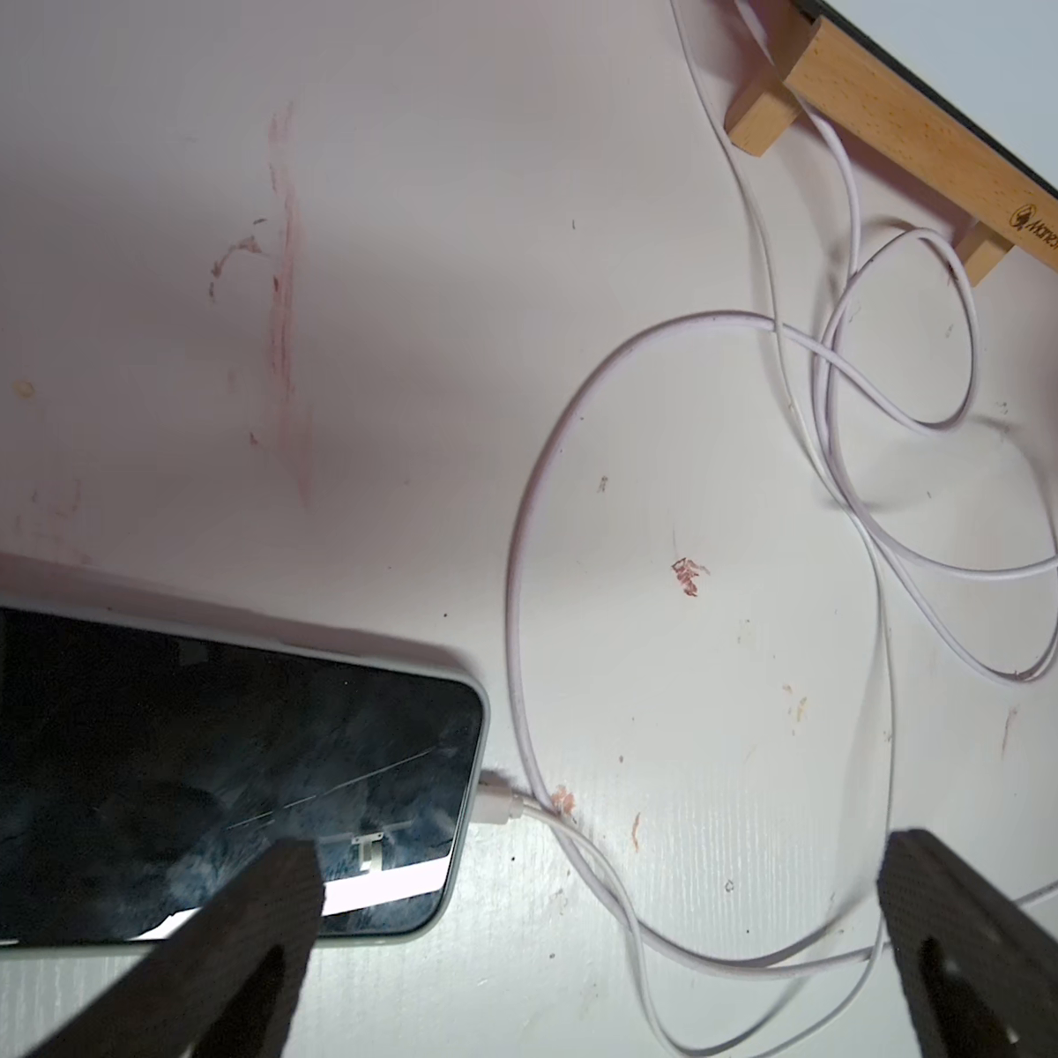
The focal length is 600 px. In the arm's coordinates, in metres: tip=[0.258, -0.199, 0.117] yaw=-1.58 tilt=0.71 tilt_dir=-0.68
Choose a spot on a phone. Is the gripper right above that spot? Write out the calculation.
Phone: pixel (29, 773)
Where the gripper would land: (452, 723)
Offset right in the picture ~ -0.097 m
Offset up in the picture ~ 0.000 m
Picture right, in the arm's axes = (cos(yaw), sin(yaw)) = (cos(-1.58), sin(-1.58)) = (-0.009, -1.000)
Picture up, in the arm's axes = (-sin(yaw), cos(yaw)) = (1.000, -0.009)
Move = offset right * picture right + offset up * picture up = -0.097 * (-0.009, -1.000) + 0.000 * (1.000, -0.009) = (0.001, 0.097) m
Target = tip + move = (0.258, -0.199) + (0.001, 0.097) = (0.259, -0.102) m
Distance to move = sqrt(0.001**2 + 0.097**2) = 0.097 m
Lined up (within 0.02 m)? 0.097 >= 0.02, so no
